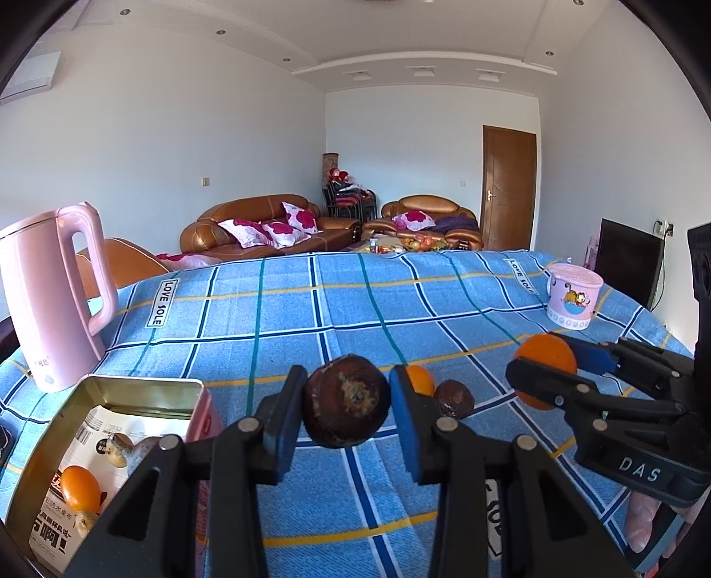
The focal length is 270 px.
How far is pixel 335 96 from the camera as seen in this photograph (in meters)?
3.682

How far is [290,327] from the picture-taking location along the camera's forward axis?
1.071ft

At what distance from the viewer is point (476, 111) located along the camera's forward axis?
10.036 feet

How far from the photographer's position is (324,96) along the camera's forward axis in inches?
146.57

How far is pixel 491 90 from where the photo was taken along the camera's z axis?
9.169 feet

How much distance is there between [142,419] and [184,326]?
155 mm

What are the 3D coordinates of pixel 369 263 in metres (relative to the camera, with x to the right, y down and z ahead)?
(0.034, -0.063, 0.423)

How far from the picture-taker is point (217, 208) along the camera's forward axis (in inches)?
91.79

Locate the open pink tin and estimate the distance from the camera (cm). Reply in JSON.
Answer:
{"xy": [142, 391], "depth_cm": 17.7}

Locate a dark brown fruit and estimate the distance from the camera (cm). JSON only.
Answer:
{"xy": [347, 400], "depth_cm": 10.2}

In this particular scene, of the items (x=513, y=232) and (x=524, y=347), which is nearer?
(x=524, y=347)

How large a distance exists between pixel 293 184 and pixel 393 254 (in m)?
3.581

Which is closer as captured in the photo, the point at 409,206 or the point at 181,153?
the point at 181,153

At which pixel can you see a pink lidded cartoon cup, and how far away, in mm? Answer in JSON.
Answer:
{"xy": [573, 296], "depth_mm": 304}

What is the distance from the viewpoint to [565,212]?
2590mm

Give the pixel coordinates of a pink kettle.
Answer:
(49,298)

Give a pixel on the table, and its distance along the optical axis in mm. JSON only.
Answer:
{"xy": [311, 311], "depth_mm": 350}

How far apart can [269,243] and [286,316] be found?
2075 millimetres

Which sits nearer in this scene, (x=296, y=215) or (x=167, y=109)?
(x=167, y=109)

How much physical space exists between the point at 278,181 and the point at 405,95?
2.504m

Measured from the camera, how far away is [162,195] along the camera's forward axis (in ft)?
6.115

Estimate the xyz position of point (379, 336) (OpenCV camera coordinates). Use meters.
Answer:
(0.037, 0.038, 0.317)
